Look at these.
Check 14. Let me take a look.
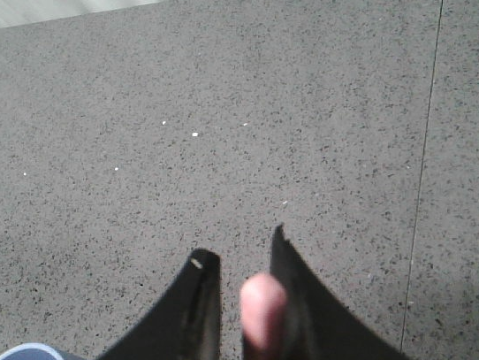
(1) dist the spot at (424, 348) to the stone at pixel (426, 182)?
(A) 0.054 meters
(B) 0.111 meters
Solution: B
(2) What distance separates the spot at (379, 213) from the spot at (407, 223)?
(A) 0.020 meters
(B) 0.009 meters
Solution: A
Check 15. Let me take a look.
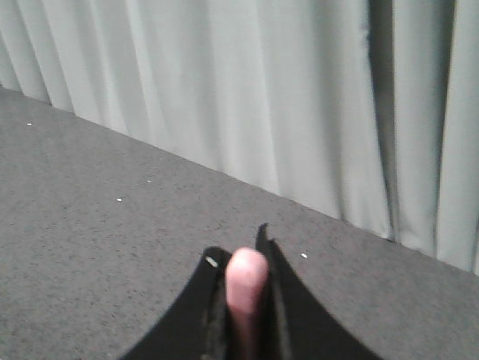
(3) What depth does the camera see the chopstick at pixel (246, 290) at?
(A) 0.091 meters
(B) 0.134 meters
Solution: A
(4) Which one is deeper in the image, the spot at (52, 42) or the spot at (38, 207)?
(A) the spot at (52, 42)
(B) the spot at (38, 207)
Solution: A
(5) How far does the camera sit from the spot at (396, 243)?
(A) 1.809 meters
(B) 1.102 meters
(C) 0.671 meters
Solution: C
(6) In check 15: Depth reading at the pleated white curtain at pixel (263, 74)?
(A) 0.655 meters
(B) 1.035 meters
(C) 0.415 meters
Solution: A
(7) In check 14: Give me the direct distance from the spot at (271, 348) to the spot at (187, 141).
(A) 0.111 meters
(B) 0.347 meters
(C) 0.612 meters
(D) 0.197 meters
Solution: B
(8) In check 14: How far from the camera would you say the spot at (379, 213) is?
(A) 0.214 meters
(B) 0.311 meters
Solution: B
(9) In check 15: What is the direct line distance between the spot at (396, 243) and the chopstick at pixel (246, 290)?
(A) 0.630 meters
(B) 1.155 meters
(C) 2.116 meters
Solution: A
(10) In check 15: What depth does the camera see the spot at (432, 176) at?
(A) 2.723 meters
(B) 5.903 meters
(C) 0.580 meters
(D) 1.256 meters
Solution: C
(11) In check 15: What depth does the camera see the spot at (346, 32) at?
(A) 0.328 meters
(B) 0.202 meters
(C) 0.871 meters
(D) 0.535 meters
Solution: D
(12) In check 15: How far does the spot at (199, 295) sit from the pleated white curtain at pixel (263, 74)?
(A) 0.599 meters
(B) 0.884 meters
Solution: A
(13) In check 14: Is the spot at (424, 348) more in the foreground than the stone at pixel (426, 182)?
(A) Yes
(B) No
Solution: A
